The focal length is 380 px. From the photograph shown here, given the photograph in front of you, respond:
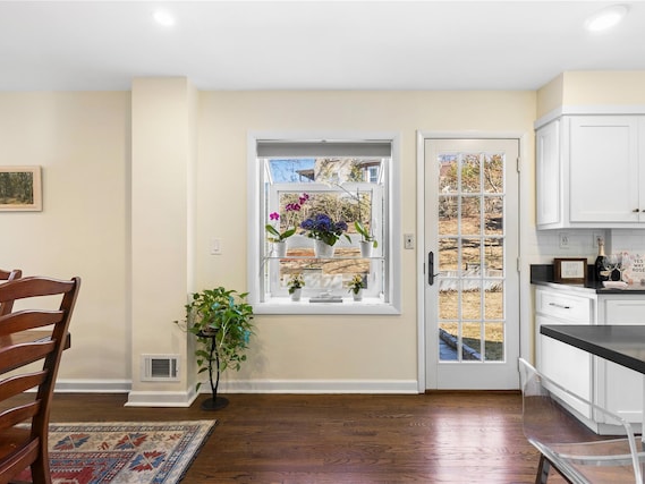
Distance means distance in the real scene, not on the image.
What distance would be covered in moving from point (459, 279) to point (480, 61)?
1610 mm

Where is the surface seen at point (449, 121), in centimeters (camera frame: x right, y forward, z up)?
(103, 303, 97)

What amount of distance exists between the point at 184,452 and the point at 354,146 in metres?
2.46

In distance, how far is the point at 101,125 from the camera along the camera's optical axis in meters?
3.08

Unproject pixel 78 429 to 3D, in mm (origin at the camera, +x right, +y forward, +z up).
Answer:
(-1563, 2415, -1200)

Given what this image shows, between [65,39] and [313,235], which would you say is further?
[313,235]

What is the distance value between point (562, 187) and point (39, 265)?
4.10 meters

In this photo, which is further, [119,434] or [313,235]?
[313,235]

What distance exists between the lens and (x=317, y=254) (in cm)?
317

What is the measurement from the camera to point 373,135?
304 centimetres

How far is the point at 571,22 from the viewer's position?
213cm

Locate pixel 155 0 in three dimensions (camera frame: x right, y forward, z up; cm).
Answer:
(-88, 198, 127)

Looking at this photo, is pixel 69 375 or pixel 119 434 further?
pixel 69 375

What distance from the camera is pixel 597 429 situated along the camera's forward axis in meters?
2.33

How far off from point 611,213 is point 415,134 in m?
1.51

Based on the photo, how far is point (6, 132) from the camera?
3082 millimetres

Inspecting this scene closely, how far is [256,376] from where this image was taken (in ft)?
9.86

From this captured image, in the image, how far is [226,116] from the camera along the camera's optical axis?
10.0ft

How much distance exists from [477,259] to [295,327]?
157cm

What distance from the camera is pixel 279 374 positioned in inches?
118

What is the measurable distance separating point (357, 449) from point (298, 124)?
2.36 metres
